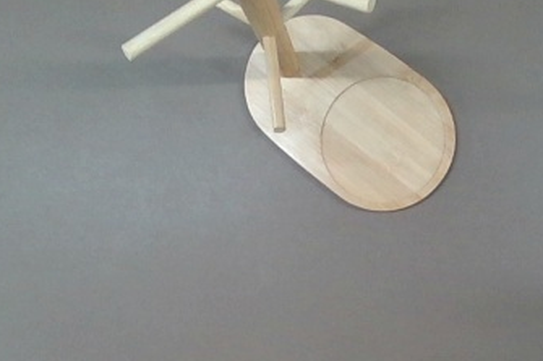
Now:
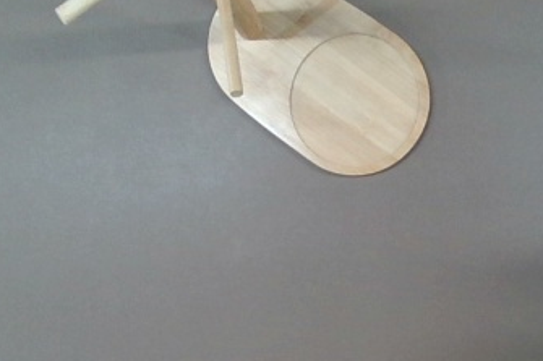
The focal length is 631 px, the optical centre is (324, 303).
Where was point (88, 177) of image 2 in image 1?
[120, 200]
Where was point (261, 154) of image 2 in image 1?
[290, 186]
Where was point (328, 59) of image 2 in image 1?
[359, 99]
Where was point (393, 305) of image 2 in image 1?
[411, 337]
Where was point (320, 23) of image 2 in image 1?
[353, 65]
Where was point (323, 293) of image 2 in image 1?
[343, 323]
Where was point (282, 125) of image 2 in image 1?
[312, 159]
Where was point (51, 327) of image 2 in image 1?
[74, 345]
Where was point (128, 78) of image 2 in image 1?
[165, 108]
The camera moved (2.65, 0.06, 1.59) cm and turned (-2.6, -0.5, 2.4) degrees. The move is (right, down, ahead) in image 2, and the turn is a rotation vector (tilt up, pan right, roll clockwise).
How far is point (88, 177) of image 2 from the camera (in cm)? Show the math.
Match in image 1: (120, 200)
Lens distortion: small
With the camera's turn undone = (120, 200) rotated by (2.6, 0.5, -2.4) degrees = (120, 179)
Disparity in x = 120 − 88 = 32 px
Pixels from centre = 120 − 324 = -204 px
Depth = (focal length × move right − pixels from centre × move ahead) / disparity = (631 × 2.65 − (-204) × 1.59) / 32 = (1672.15 − (-324.36)) / 32 = 1996.51 / 32 = 62.4 cm
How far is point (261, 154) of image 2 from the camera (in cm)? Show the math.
Match in image 1: (290, 186)
Lens distortion: small
With the camera's turn undone = (290, 186) rotated by (2.6, 0.5, -2.4) degrees = (290, 158)
Disparity in x = 290 − 261 = 29 px
Pixels from centre = 290 − 324 = -34 px
Depth = (focal length × move right − pixels from centre × move ahead) / disparity = (631 × 2.65 − (-34) × 1.59) / 29 = (1672.15 − (-54.06)) / 29 = 1726.21 / 29 = 59.5 cm
